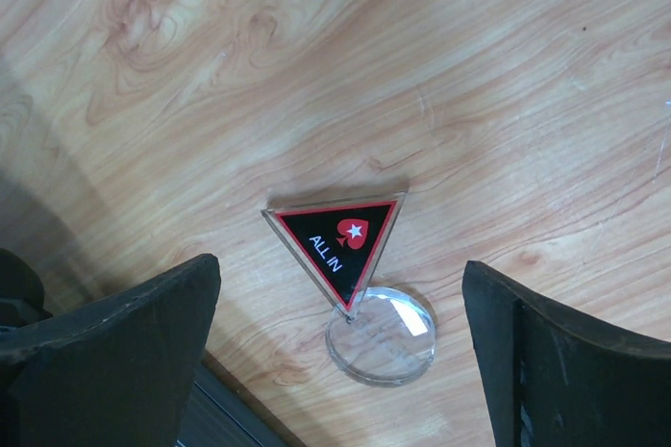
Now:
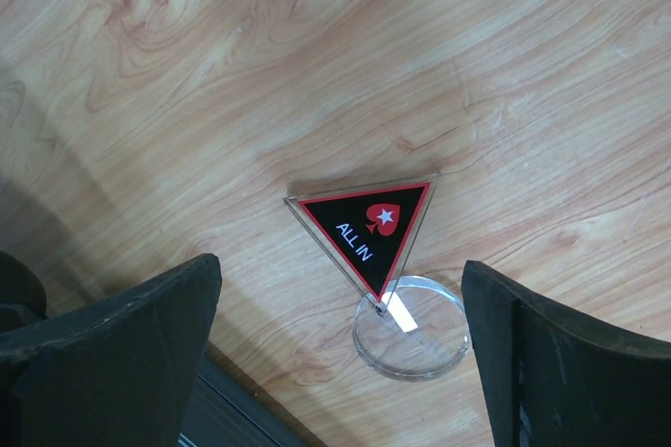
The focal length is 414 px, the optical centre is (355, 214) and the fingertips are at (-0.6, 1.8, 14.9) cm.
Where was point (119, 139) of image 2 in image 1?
[115, 150]
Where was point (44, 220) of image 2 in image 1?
[48, 222]
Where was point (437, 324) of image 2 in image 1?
[406, 334]
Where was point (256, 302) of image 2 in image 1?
[238, 305]
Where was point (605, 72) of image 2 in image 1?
[563, 102]
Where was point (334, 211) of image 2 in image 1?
[307, 223]
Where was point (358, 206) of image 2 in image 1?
[330, 220]
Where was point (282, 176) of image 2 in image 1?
[261, 189]
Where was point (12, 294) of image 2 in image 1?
[12, 290]
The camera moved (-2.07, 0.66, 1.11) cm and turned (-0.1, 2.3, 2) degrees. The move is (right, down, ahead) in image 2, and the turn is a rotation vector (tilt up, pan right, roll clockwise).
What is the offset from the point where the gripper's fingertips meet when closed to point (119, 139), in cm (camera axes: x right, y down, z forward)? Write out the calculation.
In image 1: (115, 150)
Lens distortion: small
Without the rotation = (115, 150) rotated by (0.1, -2.3, -2) degrees = (90, 157)
Shift in x = 90 − 119 = -29 px
Pixels from centre = 90 − 355 = -265 px
Depth = (focal length × move right − pixels from centre × move ahead) / shift = (414 × (-2.07) − (-265) × 1.11) / (-29) = (-856.98 − (-294.15)) / (-29) = -562.83 / (-29) = 19.4 cm
Right of the camera ≈ -11.2 cm
Down from the camera ≈ -3.6 cm
Offset = (right, down, depth) − fingertips = (-11.2, -3.6, 19.4) − (-0.6, 1.8, 14.9) = (-10.6, -5.4, 4.5) cm
Between the fingers? no
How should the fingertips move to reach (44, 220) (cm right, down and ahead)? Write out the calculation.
In image 1: (48, 222)
Lens distortion: small
Without the rotation = (48, 222) rotated by (0.1, -2.3, -2) degrees = (22, 233)
Shift in x = 22 − 44 = -22 px
Pixels from centre = 22 − 355 = -333 px
Depth = (focal length × move right − pixels from centre × move ahead) / shift = (414 × (-2.07) − (-333) × 1.11) / (-22) = (-856.98 − (-369.63)) / (-22) = -487.35 / (-22) = 22.2 cm
Right of the camera ≈ -16.9 cm
Down from the camera ≈ 0.3 cm
Offset = (right, down, depth) − fingertips = (-16.9, 0.3, 22.2) − (-0.6, 1.8, 14.9) = (-16.3, -1.5, 7.3) cm
Between the fingers? no
